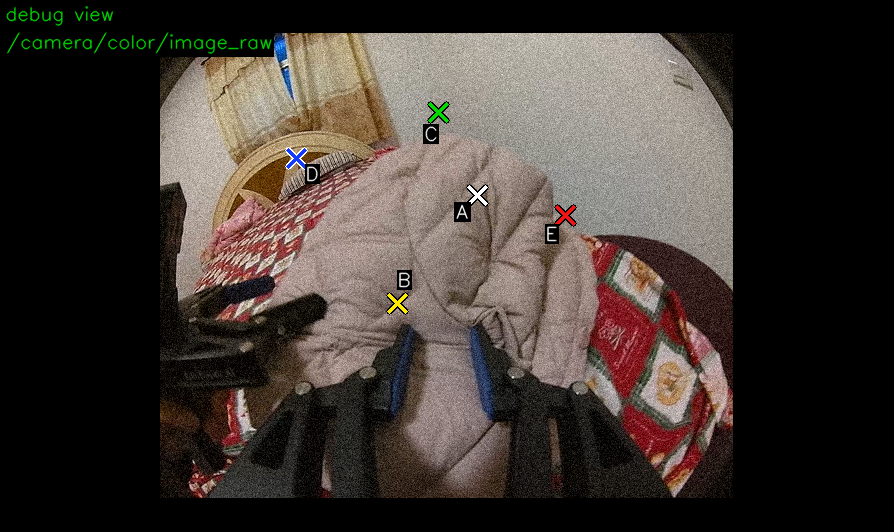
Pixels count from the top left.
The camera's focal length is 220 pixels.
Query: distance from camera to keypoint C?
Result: Approximately 155.8 centimetres
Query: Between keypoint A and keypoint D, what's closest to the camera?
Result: Keypoint A
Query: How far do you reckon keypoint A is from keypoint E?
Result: Approximately 119.3 centimetres
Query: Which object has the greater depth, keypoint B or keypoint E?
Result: Keypoint E
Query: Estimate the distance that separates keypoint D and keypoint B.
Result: Approximately 193.3 centimetres
